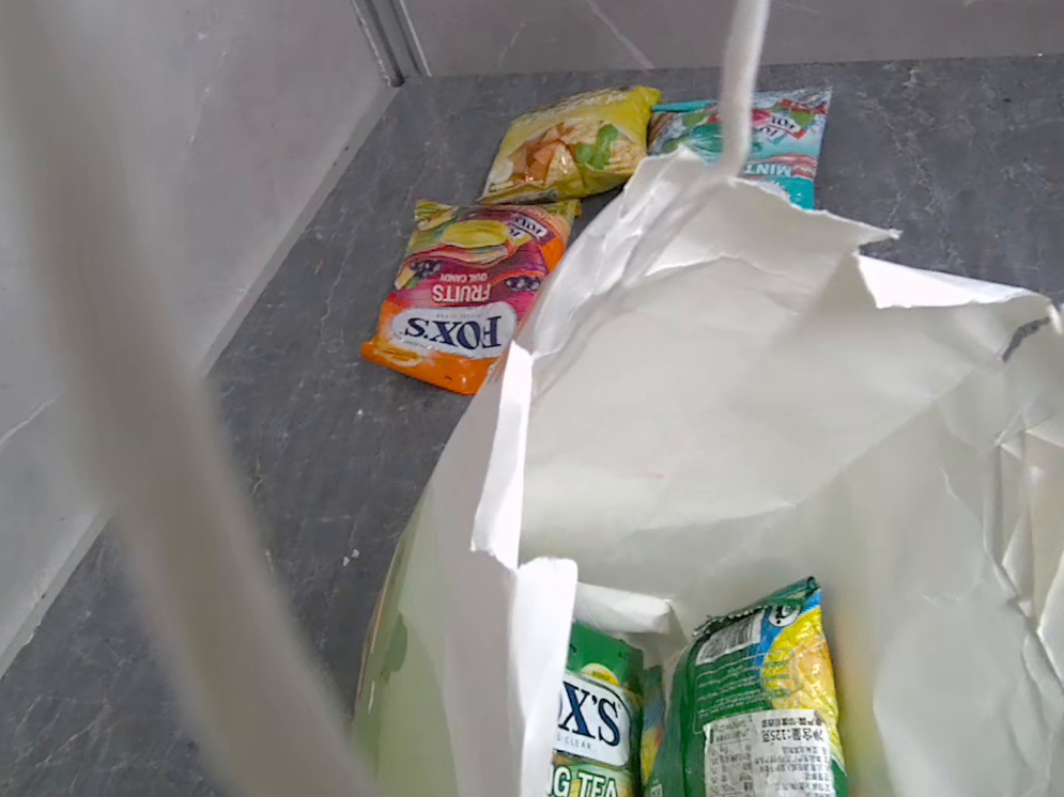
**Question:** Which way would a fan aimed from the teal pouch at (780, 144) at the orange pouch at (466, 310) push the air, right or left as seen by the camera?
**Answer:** left

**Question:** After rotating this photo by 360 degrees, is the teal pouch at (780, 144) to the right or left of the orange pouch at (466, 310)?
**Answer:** right

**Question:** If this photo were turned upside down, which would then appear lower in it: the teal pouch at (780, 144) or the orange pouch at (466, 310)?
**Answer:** the teal pouch

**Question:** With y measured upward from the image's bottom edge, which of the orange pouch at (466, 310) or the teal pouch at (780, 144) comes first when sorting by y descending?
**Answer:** the teal pouch

